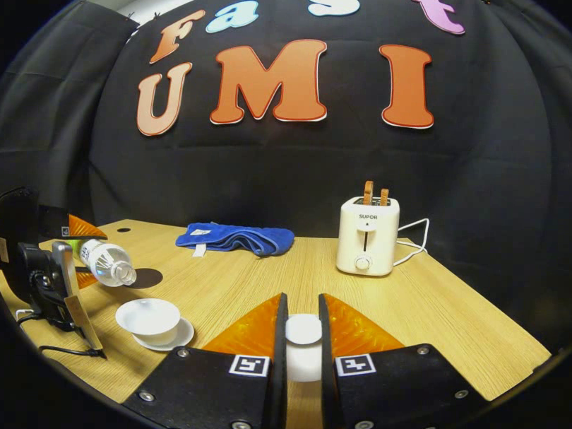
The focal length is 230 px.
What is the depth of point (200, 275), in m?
0.422
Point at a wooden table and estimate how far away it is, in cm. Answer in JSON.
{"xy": [445, 318], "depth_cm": 23.8}
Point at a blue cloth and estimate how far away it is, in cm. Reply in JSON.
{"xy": [234, 238], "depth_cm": 59.9}
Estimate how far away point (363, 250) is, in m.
0.411
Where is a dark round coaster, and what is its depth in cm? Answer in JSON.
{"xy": [148, 278], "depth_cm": 37.1}
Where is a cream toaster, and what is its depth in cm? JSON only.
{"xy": [366, 244], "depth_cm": 40.6}
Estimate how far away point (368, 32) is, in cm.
48.4
